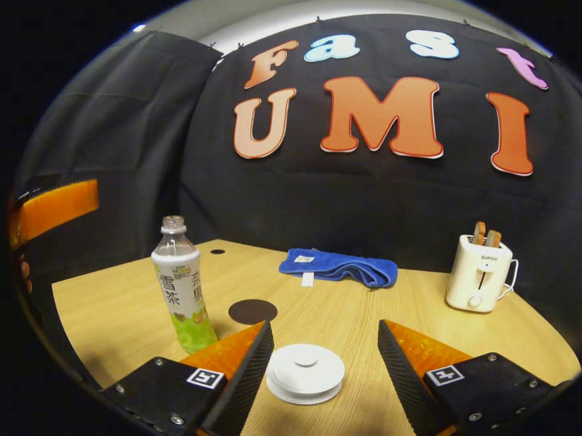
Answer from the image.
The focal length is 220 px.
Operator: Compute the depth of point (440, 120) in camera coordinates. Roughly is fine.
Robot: around 42 cm
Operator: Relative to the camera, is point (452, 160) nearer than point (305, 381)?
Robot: no
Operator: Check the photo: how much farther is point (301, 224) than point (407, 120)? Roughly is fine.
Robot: around 23 cm
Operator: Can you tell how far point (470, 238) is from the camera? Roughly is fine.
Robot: around 40 cm
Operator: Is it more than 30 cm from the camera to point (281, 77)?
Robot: yes
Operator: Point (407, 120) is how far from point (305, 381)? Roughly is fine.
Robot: around 67 cm
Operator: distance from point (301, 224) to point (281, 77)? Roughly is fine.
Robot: around 71 cm
